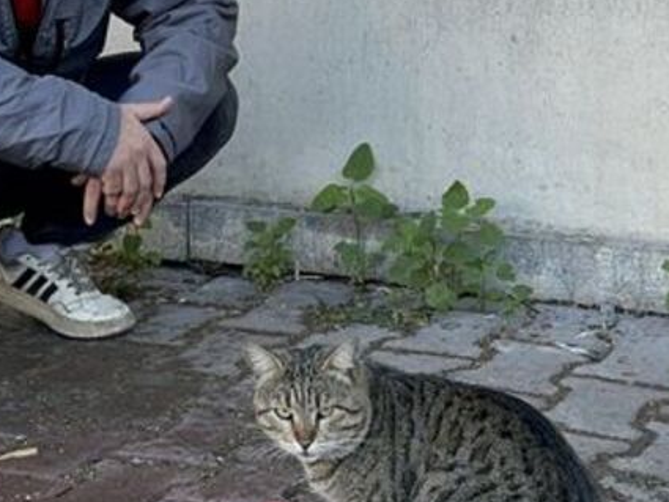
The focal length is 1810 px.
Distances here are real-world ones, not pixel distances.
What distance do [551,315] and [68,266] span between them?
1259mm

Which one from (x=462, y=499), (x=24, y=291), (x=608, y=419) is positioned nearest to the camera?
(x=462, y=499)

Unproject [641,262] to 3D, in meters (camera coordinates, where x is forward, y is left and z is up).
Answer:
(4.64, -0.78, -0.03)

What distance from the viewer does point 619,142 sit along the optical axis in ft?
15.2

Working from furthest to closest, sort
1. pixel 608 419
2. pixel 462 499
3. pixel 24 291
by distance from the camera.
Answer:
pixel 24 291, pixel 608 419, pixel 462 499

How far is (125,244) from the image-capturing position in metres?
5.23

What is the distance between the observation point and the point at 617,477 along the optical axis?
3654 mm

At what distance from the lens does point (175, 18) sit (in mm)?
4407

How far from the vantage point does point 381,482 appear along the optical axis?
3128 millimetres

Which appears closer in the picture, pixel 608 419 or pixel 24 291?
pixel 608 419

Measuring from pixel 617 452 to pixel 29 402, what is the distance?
1.35m

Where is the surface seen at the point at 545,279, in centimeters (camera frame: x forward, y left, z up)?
(477, -55, -7)

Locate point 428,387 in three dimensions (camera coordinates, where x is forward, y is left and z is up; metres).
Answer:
(3.27, -0.17, -0.25)

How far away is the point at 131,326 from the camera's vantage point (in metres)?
4.66

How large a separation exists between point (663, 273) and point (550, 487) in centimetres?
180

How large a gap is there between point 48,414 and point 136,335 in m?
0.58

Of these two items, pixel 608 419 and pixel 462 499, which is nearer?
pixel 462 499

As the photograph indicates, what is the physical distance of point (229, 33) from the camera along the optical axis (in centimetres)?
444

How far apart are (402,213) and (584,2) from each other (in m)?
0.78

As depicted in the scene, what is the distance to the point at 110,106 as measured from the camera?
4.02m

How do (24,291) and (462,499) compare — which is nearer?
(462,499)

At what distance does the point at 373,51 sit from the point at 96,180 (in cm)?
113

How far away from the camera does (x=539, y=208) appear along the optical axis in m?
4.78
